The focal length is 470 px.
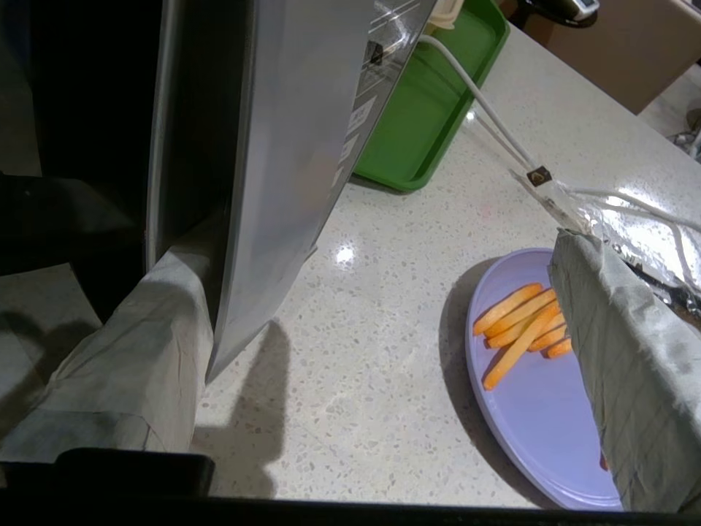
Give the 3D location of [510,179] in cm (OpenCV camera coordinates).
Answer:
(14.1, -7.4, 41.1)

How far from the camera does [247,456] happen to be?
23.2cm

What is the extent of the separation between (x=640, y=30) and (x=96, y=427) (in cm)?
181.5

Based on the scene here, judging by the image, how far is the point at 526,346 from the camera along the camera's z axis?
314mm

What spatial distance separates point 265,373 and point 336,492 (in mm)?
71

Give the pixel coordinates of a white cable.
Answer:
(489,110)

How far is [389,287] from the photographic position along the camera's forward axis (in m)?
0.308

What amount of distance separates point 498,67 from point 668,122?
2206 millimetres

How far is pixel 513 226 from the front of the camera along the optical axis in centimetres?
38.1

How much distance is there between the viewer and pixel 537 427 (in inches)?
11.56

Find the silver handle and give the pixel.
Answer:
(292,146)

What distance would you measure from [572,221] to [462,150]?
11.9 cm

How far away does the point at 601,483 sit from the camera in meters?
0.295

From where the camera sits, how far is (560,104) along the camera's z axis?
1.677 feet

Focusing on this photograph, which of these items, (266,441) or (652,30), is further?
(652,30)

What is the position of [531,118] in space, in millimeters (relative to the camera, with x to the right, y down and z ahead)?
(184, -147, 474)

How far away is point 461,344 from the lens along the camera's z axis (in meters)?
0.304

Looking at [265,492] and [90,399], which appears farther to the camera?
[265,492]
